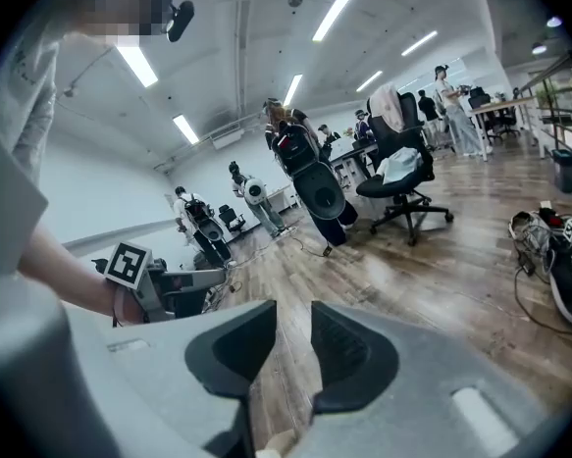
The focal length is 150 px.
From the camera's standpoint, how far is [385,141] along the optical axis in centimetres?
106.7

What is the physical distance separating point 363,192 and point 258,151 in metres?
4.384

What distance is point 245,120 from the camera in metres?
3.765

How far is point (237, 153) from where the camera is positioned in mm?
4403

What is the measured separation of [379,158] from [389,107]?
47.5 cm

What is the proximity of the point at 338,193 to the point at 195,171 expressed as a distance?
4809mm

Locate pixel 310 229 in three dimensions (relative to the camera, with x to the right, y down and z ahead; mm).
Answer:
(374, 16, 2241)

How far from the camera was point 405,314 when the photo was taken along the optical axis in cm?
51.9

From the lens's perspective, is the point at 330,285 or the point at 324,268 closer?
the point at 330,285

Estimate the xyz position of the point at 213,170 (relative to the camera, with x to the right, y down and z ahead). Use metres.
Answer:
(-2.347, -1.883, 4.344)

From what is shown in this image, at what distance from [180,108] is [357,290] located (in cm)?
435.4

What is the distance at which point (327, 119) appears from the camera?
4535mm

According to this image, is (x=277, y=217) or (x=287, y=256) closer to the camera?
(x=287, y=256)

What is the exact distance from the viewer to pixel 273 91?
11.596ft

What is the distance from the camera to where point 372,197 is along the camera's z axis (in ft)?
3.360

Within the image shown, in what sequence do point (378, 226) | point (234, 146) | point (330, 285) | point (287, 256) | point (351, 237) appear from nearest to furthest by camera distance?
point (330, 285) → point (378, 226) → point (351, 237) → point (287, 256) → point (234, 146)

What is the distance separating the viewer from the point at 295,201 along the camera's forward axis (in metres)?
5.023

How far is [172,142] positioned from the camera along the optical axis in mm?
3093

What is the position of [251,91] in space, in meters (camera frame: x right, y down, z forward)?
(-0.980, -3.751, 3.143)

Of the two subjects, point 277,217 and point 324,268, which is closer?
point 324,268

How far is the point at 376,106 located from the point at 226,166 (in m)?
4.506

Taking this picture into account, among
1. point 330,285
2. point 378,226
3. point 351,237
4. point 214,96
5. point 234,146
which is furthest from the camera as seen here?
point 234,146

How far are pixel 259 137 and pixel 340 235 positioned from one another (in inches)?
179.98
